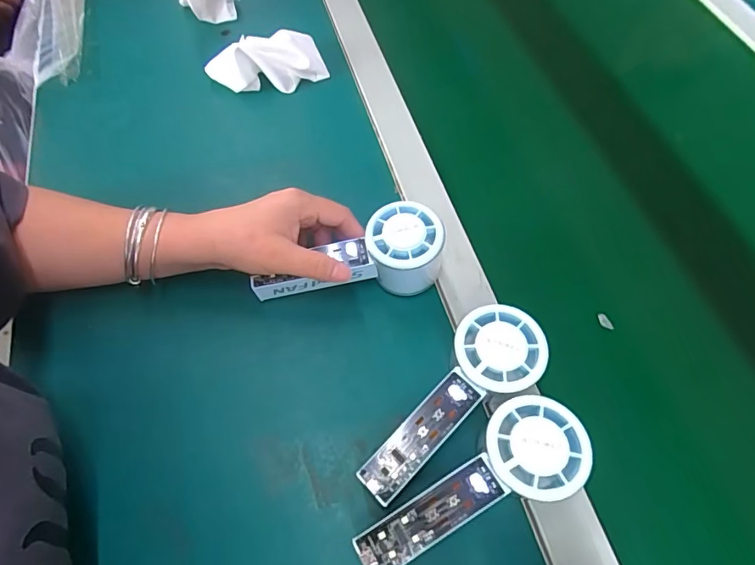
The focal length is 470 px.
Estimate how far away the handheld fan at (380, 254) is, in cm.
37.6
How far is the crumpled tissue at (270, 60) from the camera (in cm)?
51.4
